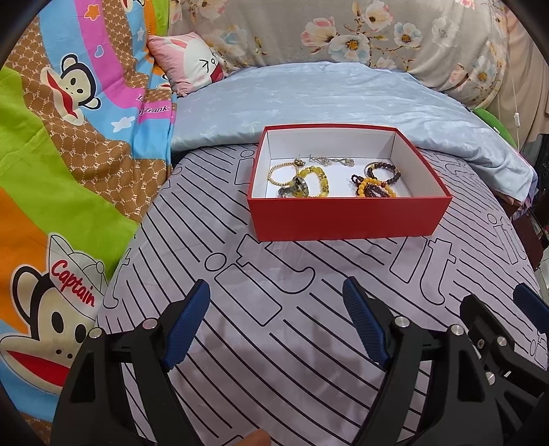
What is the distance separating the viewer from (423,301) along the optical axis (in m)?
0.169

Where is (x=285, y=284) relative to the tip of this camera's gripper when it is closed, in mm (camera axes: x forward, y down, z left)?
(74, 27, -12)

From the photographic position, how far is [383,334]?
6.2 cm

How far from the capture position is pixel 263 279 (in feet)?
0.693

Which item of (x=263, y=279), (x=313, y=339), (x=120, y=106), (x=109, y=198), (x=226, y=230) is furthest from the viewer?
(x=120, y=106)

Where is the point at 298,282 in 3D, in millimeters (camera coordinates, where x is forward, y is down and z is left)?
(205, 60, -24)

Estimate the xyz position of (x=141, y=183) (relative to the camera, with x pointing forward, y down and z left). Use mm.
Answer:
(372, -82, 277)

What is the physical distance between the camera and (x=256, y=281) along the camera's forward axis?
8.27 inches

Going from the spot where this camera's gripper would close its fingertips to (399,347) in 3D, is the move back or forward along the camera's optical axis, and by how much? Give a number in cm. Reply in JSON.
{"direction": "back", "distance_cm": 7.7}

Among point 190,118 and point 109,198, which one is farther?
point 190,118

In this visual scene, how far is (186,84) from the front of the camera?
0.676 meters

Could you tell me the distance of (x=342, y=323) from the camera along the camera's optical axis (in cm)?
17.3

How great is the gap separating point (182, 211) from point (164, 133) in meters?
0.244

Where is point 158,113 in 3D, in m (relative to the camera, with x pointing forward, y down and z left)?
(0.446, -0.293, 0.310)

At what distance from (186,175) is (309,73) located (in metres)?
0.775

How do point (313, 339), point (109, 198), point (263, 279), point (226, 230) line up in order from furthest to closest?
1. point (109, 198)
2. point (226, 230)
3. point (263, 279)
4. point (313, 339)

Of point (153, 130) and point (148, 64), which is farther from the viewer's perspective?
point (148, 64)

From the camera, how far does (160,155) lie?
38.3 centimetres

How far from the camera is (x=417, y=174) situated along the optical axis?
0.247 meters

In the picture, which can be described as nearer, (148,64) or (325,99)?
(325,99)

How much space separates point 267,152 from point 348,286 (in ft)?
0.879

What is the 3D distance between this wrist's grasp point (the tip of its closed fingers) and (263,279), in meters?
0.085

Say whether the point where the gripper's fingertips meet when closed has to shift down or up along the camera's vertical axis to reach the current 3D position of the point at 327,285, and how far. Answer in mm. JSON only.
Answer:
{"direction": "down", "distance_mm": 28}

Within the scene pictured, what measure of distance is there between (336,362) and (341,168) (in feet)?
0.913

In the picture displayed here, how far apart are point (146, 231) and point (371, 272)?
298mm

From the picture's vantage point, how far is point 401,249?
213mm

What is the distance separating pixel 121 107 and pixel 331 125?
519 millimetres
